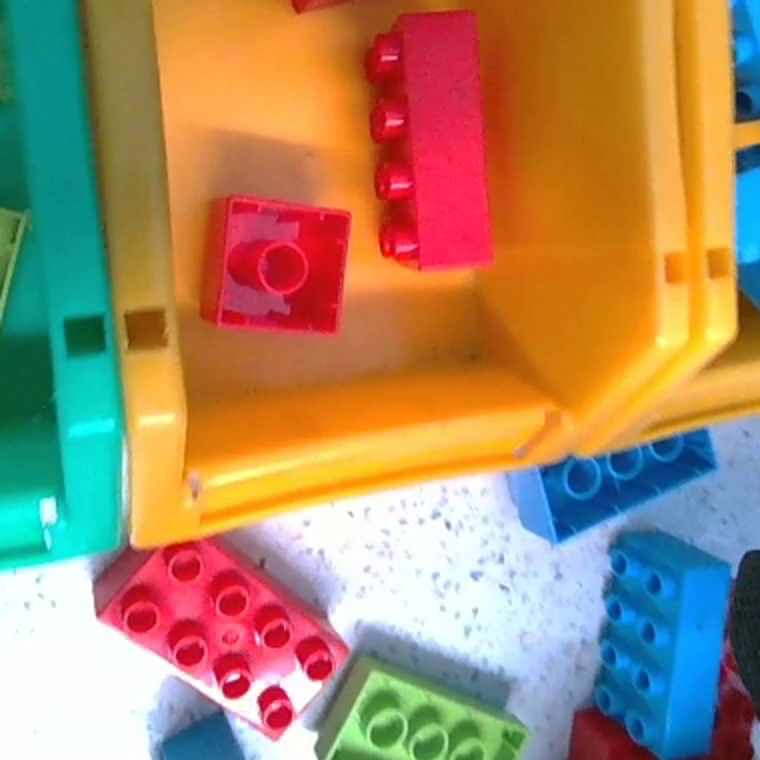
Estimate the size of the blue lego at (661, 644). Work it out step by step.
Real span ≈ 6.8 cm
Opposite edges: (650, 751), (673, 536)
Apparent span = √((673 − 650)² + (751 − 536)²) = 216 px
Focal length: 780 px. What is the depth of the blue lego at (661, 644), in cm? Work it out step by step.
Depth = focal length × real span ÷ apparent span = 780 × 6.8 ÷ 216 = 24.6 cm
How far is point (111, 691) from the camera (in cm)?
21.3
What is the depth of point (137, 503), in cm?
15.7
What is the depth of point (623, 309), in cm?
18.0
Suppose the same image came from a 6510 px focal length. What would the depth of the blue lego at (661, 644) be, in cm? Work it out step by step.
Depth = focal length × real span ÷ apparent span = 6510 × 6.8 ÷ 216 = 204.9 cm
